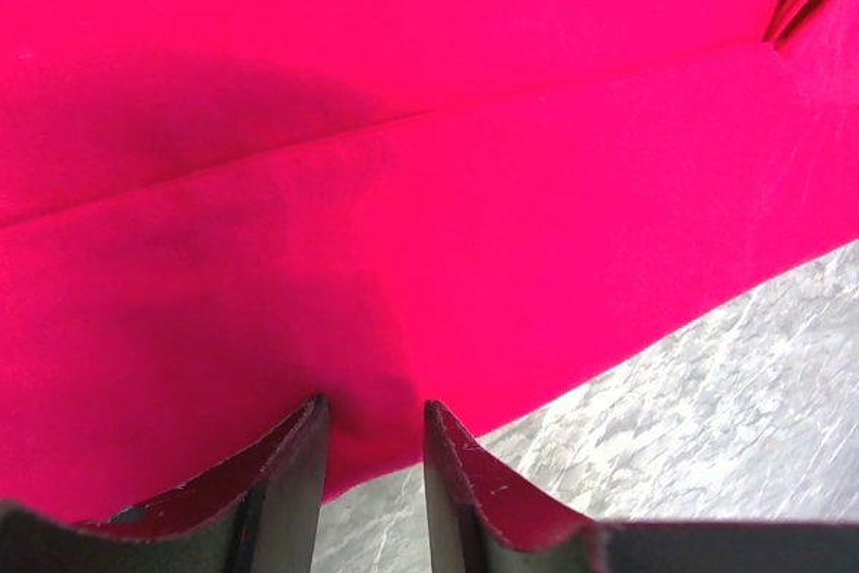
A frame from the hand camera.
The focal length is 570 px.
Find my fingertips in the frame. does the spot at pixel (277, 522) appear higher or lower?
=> lower
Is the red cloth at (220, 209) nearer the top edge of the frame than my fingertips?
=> yes
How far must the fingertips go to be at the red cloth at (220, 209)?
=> 2.5 inches
